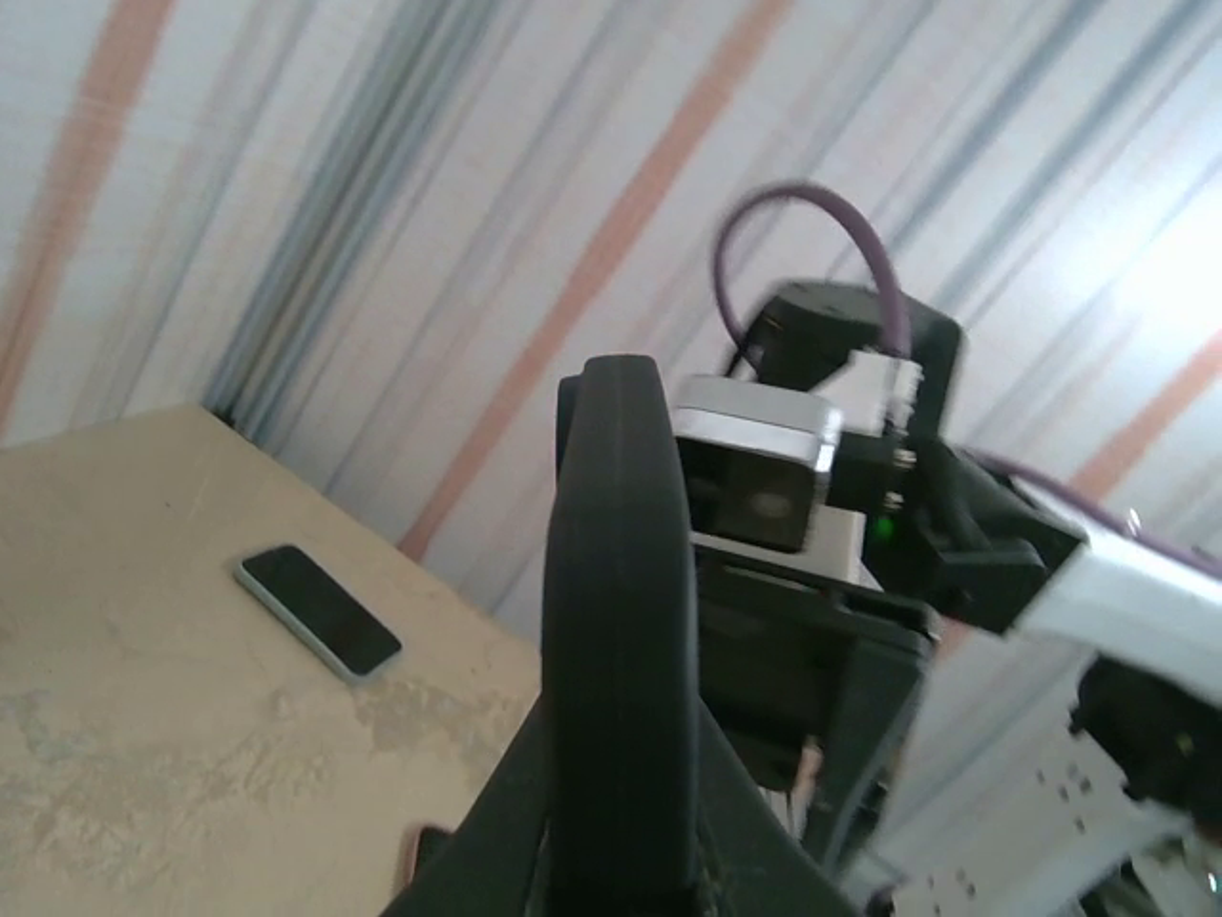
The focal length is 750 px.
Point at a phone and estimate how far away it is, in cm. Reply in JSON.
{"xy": [281, 577], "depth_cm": 64.0}
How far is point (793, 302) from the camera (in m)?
0.276
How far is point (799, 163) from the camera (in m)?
0.706
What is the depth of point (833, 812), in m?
0.177
